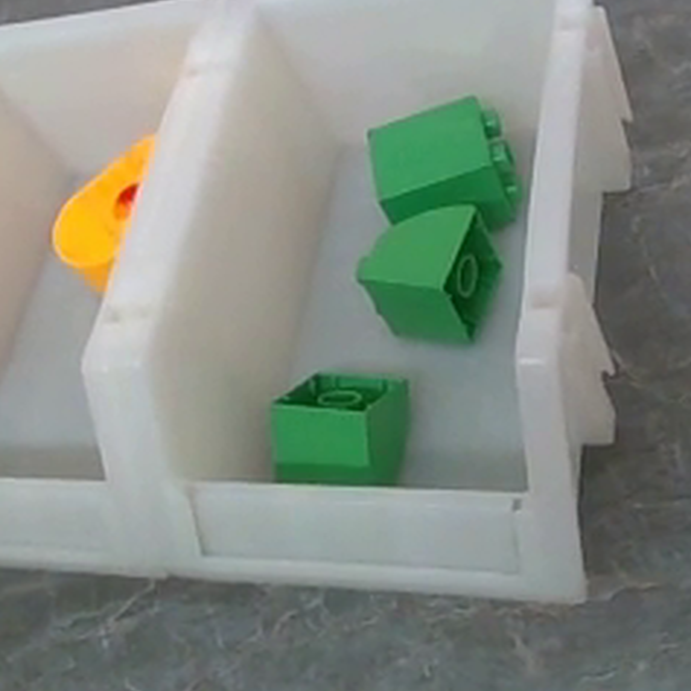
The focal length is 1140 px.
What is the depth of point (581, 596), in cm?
28.1
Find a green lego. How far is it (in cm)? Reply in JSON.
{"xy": [435, 158], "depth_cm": 36.3}
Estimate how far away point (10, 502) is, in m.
0.33
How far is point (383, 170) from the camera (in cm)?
36.6
